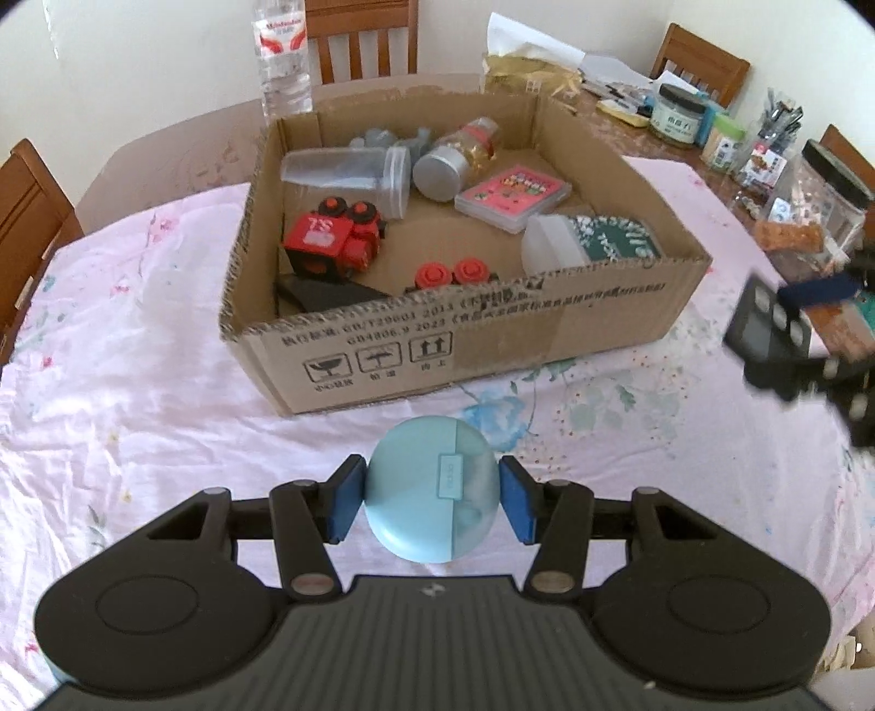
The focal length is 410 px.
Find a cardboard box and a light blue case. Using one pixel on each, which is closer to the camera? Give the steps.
Cardboard box: pixel (491, 350), depth ≈ 20.2 cm
Light blue case: pixel (432, 487), depth ≈ 13.5 cm
Compare the depths: 13.5 < 20.2
Answer: light blue case
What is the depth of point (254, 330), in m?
0.150
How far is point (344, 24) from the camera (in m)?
0.797
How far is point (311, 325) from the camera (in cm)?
15.3
